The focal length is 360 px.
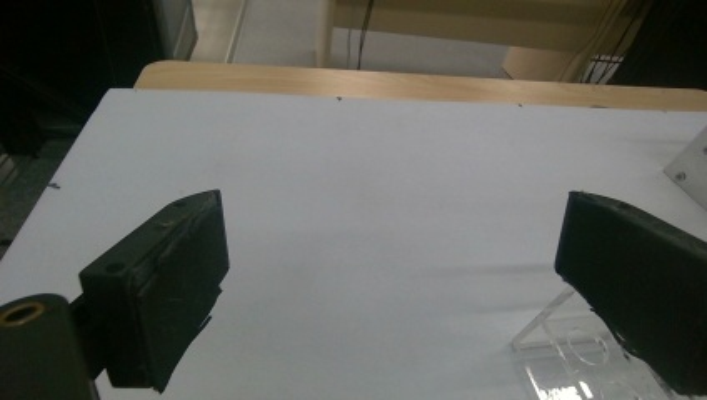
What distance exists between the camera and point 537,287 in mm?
223

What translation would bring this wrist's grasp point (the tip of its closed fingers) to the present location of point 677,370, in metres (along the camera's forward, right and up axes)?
(-0.042, 0.053, -0.031)

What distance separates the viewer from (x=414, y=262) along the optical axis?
22.3cm

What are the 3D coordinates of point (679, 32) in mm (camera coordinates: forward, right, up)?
(1131, 1025, 526)

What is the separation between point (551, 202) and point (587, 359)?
0.13m

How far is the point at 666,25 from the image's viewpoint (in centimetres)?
115.7

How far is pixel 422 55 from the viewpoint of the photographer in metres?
2.24

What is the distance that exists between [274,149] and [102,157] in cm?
11.7

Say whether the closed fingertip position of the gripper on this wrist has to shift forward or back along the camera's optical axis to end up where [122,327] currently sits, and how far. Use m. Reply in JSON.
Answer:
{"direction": "back", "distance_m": 0.051}

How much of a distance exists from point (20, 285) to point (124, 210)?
0.06 m

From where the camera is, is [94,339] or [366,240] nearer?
[94,339]

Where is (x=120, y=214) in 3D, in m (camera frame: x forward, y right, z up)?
(0.216, -0.140, -0.008)

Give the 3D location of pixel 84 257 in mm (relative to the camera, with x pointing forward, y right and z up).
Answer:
(193, -145, -31)

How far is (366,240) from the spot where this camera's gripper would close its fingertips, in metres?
0.12

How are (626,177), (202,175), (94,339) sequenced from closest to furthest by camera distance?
(94,339) → (202,175) → (626,177)

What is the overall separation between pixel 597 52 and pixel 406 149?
1.70 m

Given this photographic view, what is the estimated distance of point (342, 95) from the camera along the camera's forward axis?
39.7 centimetres

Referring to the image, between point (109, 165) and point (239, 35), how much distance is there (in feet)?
6.87

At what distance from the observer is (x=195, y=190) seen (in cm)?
23.9

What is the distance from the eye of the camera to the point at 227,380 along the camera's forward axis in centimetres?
16.1

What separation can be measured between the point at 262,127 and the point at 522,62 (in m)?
2.15

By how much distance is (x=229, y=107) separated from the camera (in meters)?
0.31

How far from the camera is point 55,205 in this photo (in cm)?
21.4

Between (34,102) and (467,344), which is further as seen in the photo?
(34,102)

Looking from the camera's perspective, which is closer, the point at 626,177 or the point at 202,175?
the point at 202,175

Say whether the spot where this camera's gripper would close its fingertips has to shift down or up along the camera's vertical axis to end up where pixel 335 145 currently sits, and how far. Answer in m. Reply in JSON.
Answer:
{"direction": "up", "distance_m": 0.046}

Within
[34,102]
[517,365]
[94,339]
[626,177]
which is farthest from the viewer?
[34,102]
